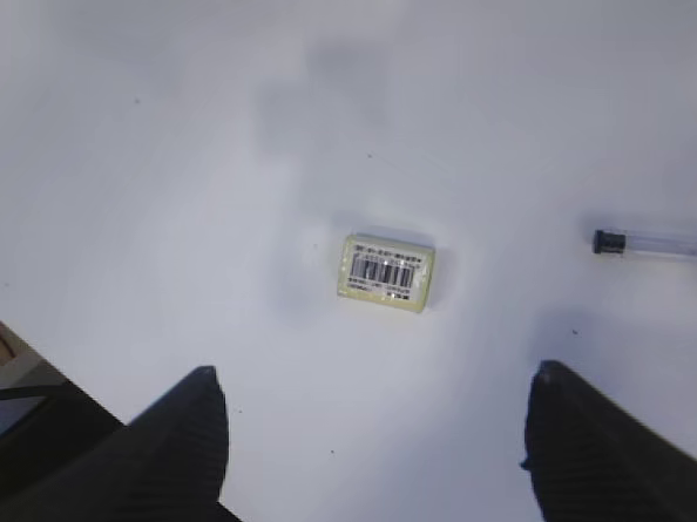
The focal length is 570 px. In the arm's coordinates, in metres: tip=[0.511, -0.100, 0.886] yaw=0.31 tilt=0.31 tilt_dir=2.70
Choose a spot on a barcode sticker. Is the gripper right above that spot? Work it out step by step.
Barcode sticker: at (387, 272)
Going straight down, the gripper lands at: (420, 283)
Offset right in the picture ≈ -0.011 m
Offset up in the picture ≈ 0.004 m
Picture right, in the arm's axes = (cos(yaw), sin(yaw)) = (cos(0.31), sin(0.31)) = (0.952, 0.305)
Picture up, in the arm's axes = (-sin(yaw), cos(yaw)) = (-0.305, 0.952)
Move = offset right × picture right + offset up × picture up = -0.011 × (0.952, 0.305) + 0.004 × (-0.305, 0.952) = (-0.012, 0.000) m
Goal = tip + move = (0.511, -0.100) + (-0.012, 0.000) = (0.499, -0.100) m
Length of the move = √((-0.012)² + 0.000²) = 0.012 m
Lined up (within 0.02 m)? 0.012 < 0.02, so yes
